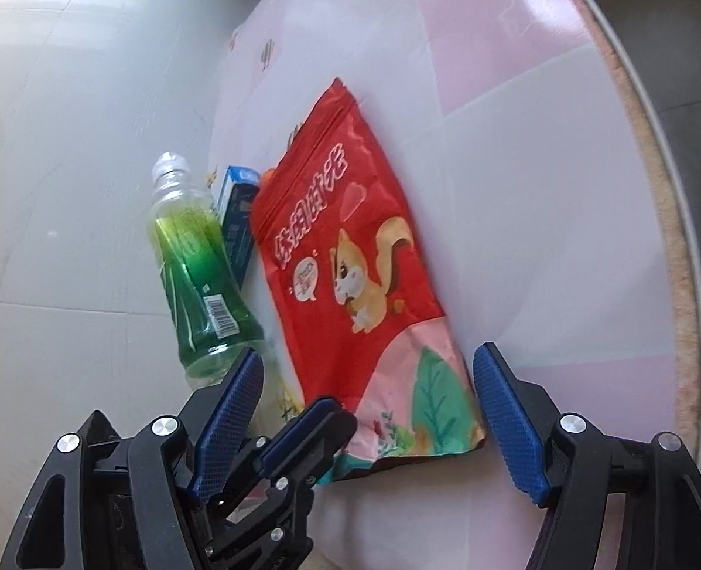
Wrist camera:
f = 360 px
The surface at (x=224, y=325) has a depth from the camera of 23.8 cm.
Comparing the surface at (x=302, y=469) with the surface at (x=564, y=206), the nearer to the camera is the surface at (x=564, y=206).
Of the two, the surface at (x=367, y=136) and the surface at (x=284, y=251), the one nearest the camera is the surface at (x=367, y=136).
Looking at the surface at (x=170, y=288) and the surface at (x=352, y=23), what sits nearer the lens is the surface at (x=352, y=23).
